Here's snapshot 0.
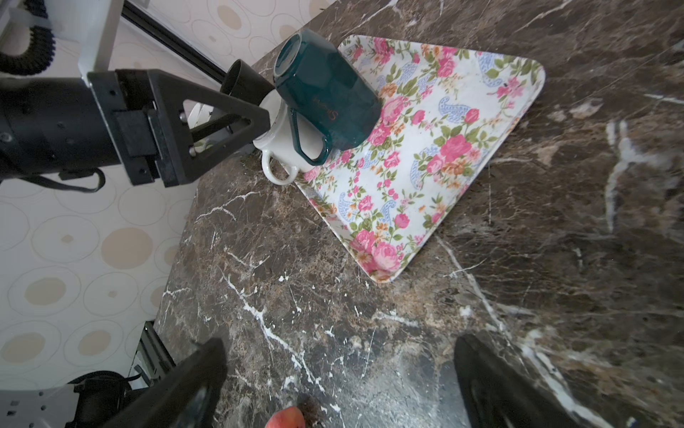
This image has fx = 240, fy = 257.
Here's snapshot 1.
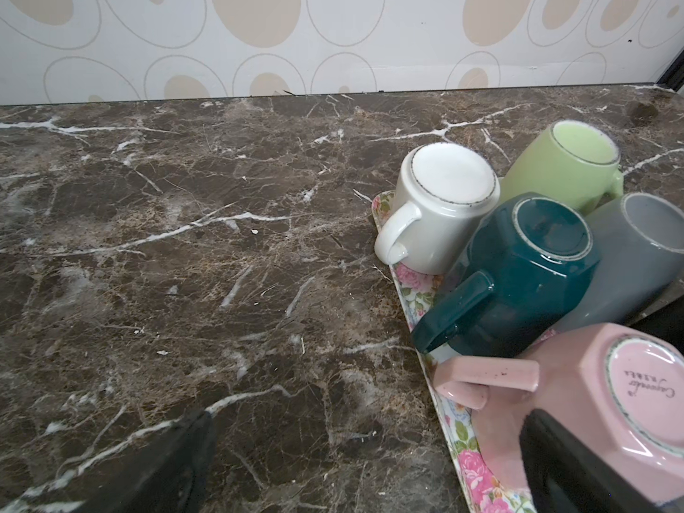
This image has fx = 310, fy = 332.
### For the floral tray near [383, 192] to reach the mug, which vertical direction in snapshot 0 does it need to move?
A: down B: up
B

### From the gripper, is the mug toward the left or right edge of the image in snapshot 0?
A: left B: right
A

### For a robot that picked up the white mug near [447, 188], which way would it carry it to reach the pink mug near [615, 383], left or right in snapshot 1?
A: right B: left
A

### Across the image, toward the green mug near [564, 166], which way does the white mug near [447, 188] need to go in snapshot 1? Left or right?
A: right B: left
A

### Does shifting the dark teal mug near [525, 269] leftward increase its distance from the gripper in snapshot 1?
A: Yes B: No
B

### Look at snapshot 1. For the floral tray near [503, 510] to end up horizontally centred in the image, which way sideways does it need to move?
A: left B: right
A

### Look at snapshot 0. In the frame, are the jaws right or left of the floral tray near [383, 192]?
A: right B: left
B

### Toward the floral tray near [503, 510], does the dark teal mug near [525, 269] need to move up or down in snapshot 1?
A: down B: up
A

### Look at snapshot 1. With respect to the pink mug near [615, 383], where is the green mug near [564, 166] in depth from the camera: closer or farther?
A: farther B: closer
A

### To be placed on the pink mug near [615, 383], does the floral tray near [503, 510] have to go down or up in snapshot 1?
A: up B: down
A

